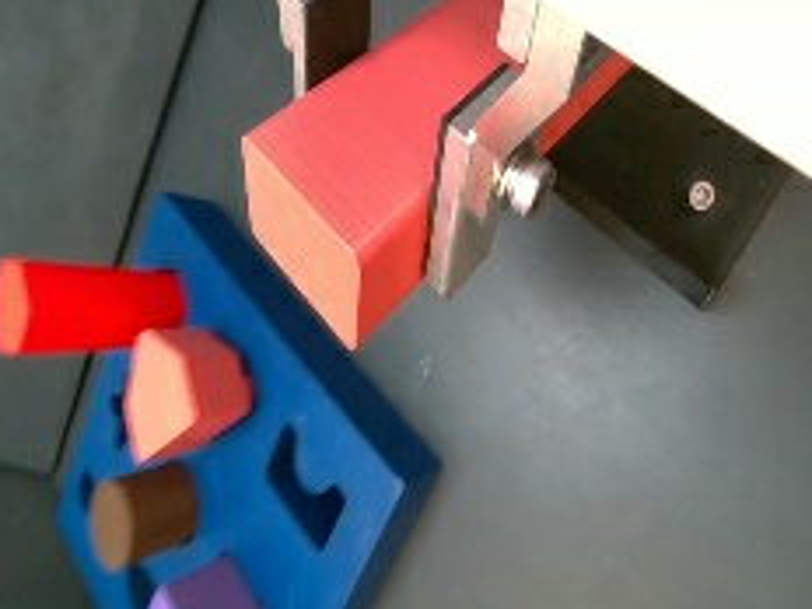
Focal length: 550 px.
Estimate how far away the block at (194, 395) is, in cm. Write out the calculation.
Real size ≈ 6.8 cm
Opposite edges: (127, 395), (250, 395)
Size in pixels = 250 − 127 = 123 px
Distance from the camera = focal length × real size ÷ size in pixels = 550 × 6.8 ÷ 123 = 30.4 cm
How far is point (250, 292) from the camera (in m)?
0.34
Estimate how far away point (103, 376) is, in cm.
40.8
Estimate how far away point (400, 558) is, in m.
0.33
